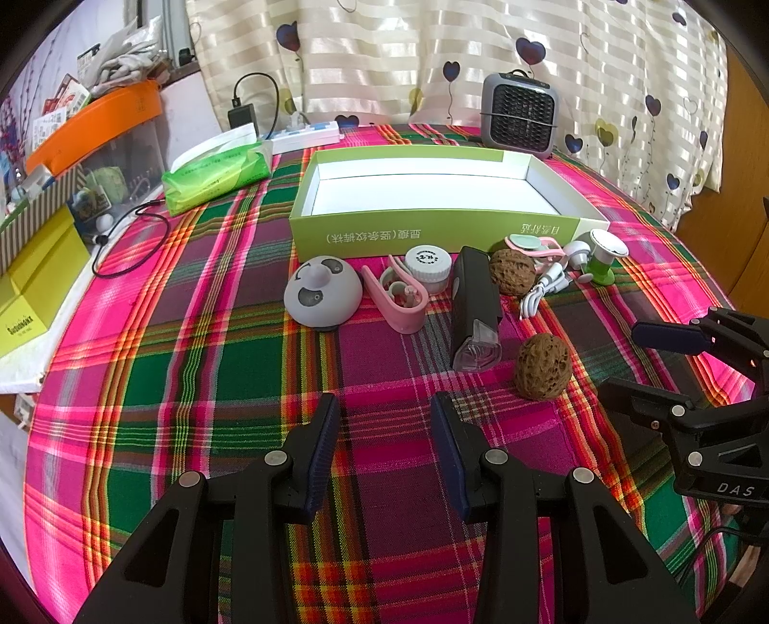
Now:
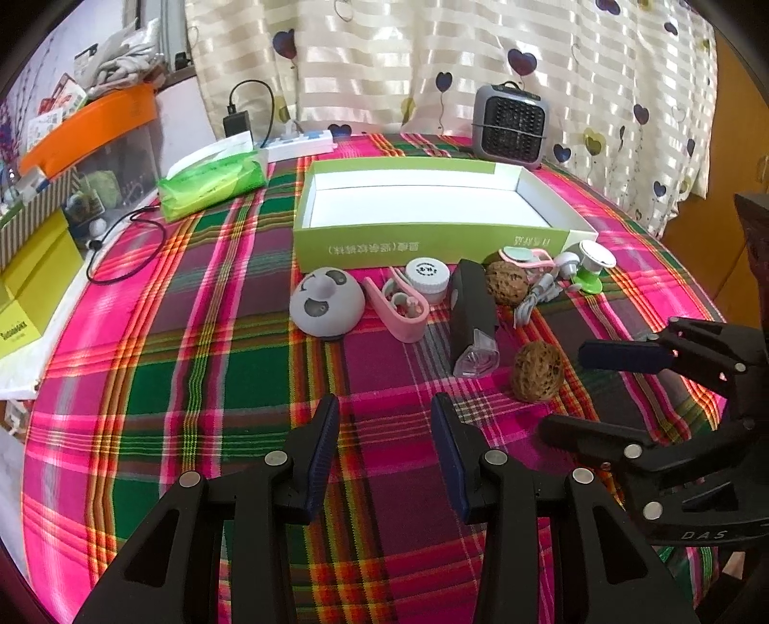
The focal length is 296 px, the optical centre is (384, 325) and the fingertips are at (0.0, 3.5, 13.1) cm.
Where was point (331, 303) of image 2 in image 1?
[325, 292]
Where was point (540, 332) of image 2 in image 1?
[547, 324]
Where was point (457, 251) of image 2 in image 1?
[461, 238]
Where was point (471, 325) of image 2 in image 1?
[471, 316]
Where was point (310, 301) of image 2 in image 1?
[304, 290]
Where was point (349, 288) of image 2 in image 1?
[345, 277]
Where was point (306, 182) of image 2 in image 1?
[307, 171]
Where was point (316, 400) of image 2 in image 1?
[308, 393]
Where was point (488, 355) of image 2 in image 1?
[489, 348]
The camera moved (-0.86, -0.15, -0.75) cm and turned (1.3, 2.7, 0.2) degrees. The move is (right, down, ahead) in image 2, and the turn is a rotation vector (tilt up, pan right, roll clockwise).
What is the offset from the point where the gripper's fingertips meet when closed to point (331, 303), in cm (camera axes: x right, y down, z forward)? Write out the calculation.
Match in image 1: (325, 292)
Lens distortion: small
Without the rotation = (325, 292) rotated by (-1.3, -2.7, -0.2) degrees = (310, 299)
Disparity in x = 310 - 331 = -21 px
Pixels from centre = 310 - 384 = -74 px
Depth = (focal length × move right - pixels from centre × move ahead) / disparity = (296 × (-0.86) - (-74) × (-0.75)) / (-21) = (-254.56 - 55.5) / (-21) = -310.06 / (-21) = 14.8 cm
Right of the camera = (x - centre x) × depth / focal length = (331 - 384) × 14.8 / 296 = -2.7 cm
Down from the camera = (y - centre y) × depth / focal length = (303 - 325) × 14.8 / 296 = -1.1 cm
Offset = (right, down, depth) - fingertips = (-2.7, -1.1, 14.8) - (0.0, 3.5, 13.1) = (-2.7, -4.6, 1.7) cm
Between the fingers? no
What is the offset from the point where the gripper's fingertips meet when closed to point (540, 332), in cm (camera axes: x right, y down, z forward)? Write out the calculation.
Match in image 1: (547, 324)
Lens distortion: too large to triangulate
Depth by eye ≈ 16.7 cm
Right of the camera ≈ 9.7 cm
Down from the camera ≈ 0.5 cm
Offset = (right, down, depth) - fingertips = (9.7, 0.5, 16.7) - (0.0, 3.5, 13.1) = (9.7, -3.0, 3.6) cm
Between the fingers? no
